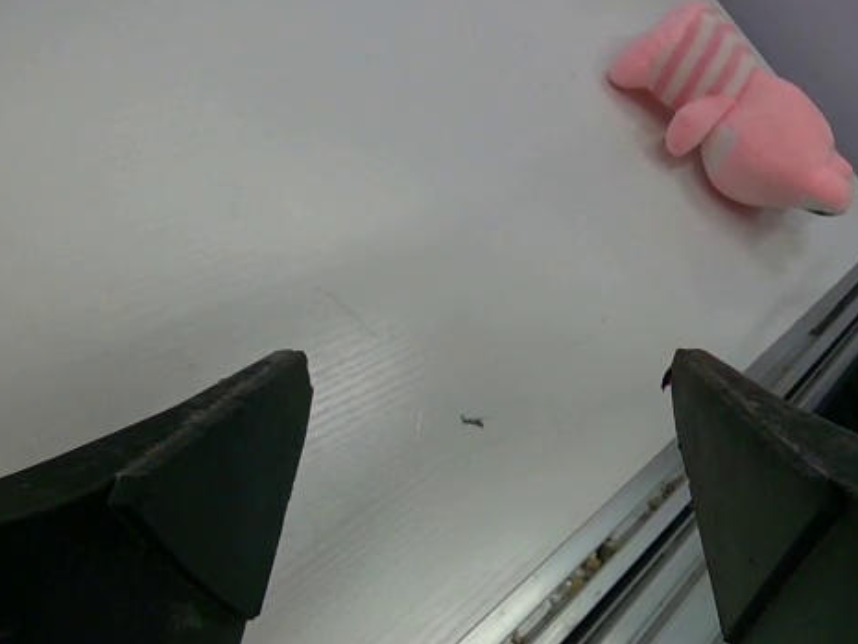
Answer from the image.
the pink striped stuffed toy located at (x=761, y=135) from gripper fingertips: 40.7 centimeters
